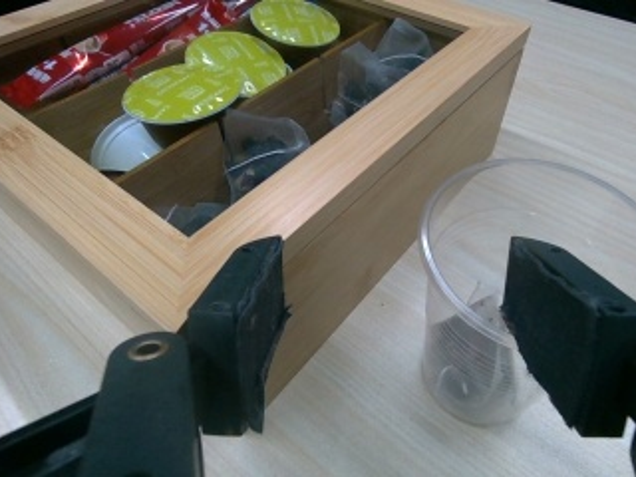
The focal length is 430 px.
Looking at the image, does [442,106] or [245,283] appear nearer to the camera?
[245,283]

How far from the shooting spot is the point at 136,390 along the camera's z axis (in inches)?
2.32

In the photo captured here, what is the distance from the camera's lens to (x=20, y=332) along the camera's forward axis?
8.68 inches

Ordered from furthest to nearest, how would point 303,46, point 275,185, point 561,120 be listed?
1. point 561,120
2. point 303,46
3. point 275,185

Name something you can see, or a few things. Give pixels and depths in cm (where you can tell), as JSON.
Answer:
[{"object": "clear plastic cup", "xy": [470, 358]}, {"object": "wooden tea box", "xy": [354, 187], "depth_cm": 15.2}]

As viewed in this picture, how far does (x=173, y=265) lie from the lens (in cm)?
12.9

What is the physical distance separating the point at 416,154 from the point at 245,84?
104mm

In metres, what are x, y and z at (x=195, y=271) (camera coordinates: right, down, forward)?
(-0.035, 0.009, 0.127)

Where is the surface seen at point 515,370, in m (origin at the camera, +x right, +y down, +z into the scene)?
(0.057, 0.039, 0.121)

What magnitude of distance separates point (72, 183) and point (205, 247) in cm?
5.8

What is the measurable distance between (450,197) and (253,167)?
9.9 centimetres

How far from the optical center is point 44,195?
15.1cm

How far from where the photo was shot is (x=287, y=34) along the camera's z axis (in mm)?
249

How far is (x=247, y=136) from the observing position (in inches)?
7.95

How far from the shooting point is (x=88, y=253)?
5.27 inches

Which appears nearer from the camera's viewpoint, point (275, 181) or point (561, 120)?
point (275, 181)

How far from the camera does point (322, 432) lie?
179mm
